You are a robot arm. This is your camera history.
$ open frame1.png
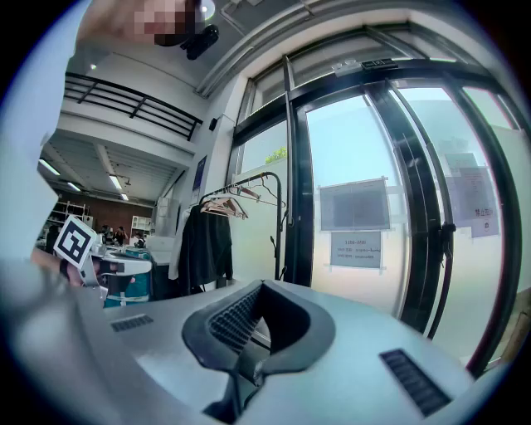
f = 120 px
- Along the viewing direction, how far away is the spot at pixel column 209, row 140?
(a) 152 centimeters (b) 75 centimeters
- a
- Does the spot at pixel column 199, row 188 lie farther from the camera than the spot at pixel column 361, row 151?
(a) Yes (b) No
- a
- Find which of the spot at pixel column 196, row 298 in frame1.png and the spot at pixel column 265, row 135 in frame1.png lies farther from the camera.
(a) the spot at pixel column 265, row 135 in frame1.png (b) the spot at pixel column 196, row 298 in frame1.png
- a
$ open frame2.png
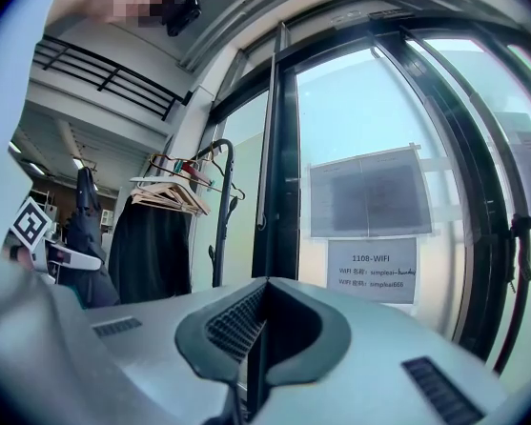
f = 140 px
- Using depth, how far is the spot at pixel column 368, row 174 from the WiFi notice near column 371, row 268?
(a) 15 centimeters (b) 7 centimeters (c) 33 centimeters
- c
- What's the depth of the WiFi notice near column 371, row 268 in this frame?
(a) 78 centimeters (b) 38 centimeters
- b
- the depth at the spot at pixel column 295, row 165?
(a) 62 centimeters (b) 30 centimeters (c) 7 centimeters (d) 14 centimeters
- a
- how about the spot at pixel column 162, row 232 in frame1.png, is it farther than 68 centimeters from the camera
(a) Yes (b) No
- a
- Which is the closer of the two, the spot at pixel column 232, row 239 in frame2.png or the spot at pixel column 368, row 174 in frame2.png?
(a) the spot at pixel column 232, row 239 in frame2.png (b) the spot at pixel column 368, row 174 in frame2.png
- b
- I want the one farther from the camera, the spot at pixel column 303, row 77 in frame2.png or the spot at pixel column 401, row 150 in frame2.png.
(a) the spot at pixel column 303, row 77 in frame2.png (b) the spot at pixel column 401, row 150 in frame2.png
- a
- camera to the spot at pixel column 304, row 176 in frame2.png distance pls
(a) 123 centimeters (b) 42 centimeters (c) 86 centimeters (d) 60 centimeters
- d
